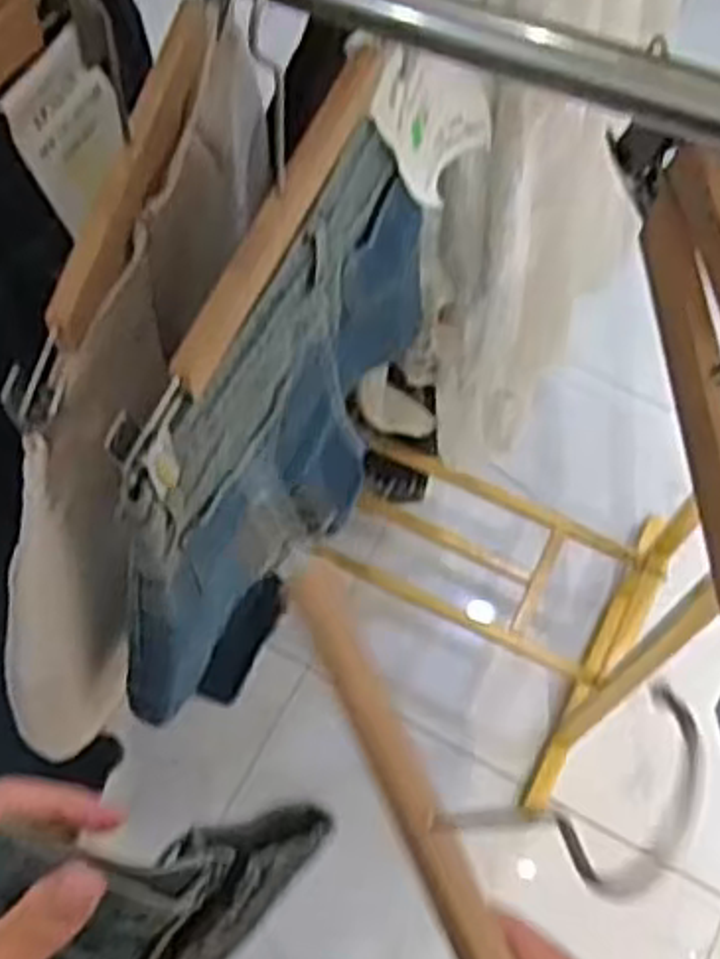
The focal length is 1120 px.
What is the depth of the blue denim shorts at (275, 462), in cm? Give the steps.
Endpoints: (422, 209), (128, 688)
Actual size: about 36.2 cm
Size in pixels = sqrt((422 - 128)^2 + (688 - 209)^2) = 562 px
Distance = focal length * actual size / size in pixels = 1120 * 36.2 / 562 = 72.1 cm
